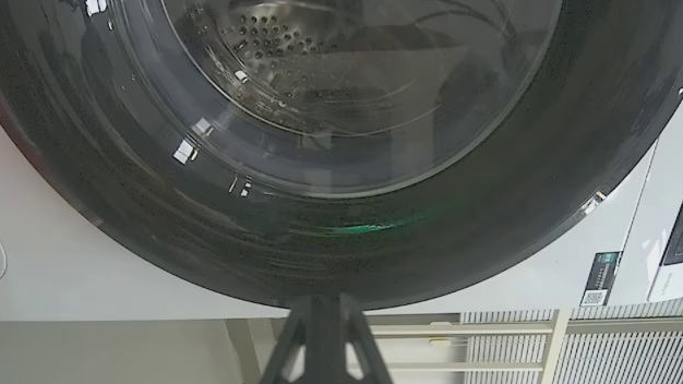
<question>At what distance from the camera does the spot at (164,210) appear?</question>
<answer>It's about 39.7cm away.</answer>
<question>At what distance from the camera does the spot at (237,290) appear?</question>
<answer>It's about 42.5cm away.</answer>
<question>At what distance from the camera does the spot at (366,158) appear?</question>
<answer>It's about 43.6cm away.</answer>
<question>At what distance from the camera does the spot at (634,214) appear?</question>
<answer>It's about 43.9cm away.</answer>
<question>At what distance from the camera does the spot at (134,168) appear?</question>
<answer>It's about 38.5cm away.</answer>
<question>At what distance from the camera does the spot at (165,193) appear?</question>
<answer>It's about 39.6cm away.</answer>
